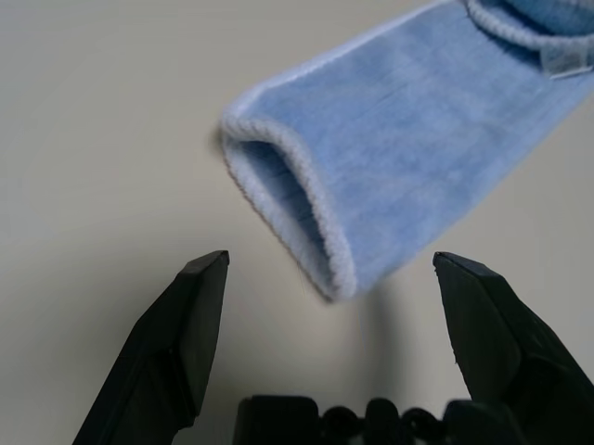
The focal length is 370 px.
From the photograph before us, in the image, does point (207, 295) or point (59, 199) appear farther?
point (59, 199)

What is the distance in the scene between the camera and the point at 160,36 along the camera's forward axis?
0.192m

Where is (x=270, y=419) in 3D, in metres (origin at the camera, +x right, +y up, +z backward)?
(-0.004, -0.033, -0.062)

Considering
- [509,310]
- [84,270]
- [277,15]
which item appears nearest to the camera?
[509,310]

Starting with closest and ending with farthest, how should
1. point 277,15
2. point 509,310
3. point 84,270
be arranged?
point 509,310 → point 84,270 → point 277,15

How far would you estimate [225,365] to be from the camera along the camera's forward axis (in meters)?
0.140

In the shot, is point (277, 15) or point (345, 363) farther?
point (277, 15)

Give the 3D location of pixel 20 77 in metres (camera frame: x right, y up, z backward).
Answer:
(-0.126, 0.068, -0.167)

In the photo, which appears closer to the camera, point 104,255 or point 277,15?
point 104,255

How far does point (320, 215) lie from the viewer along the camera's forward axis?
5.14 inches

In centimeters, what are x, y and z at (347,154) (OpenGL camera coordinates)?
(2.1, 3.0, -15.2)

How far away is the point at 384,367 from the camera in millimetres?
151

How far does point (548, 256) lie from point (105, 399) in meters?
0.211

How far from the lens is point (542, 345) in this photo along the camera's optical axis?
7.6cm

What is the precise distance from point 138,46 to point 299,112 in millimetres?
99

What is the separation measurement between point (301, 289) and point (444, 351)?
68mm

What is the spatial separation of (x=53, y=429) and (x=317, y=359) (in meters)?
0.094

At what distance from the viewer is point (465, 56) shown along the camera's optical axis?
0.190 metres

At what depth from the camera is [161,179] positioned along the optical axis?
16.0 cm

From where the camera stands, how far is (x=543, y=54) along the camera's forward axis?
7.54 inches

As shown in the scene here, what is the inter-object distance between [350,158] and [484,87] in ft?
0.292

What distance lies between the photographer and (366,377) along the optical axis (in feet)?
0.486

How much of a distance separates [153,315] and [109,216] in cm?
8.8
